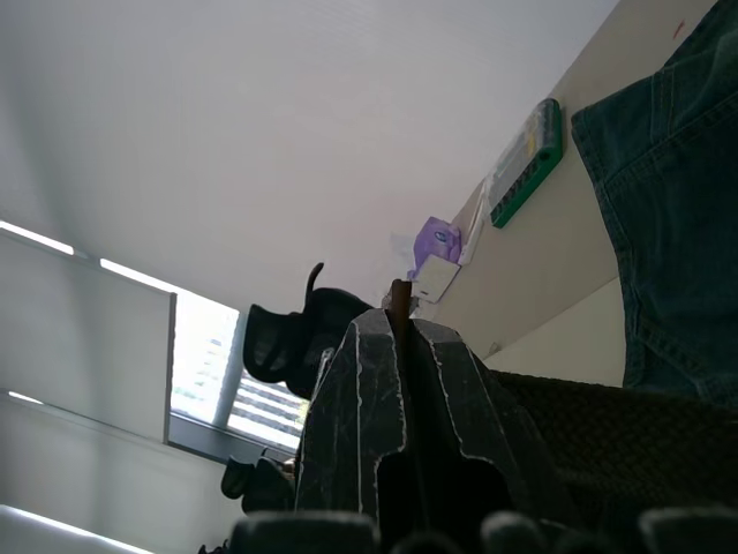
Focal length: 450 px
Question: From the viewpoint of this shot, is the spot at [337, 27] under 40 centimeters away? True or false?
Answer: False

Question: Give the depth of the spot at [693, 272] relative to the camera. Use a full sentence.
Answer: From the lens, the spot at [693, 272] is about 26.3 centimeters away.

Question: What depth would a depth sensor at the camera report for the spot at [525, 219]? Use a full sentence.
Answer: The camera is separated from the spot at [525, 219] by 56.3 centimeters.

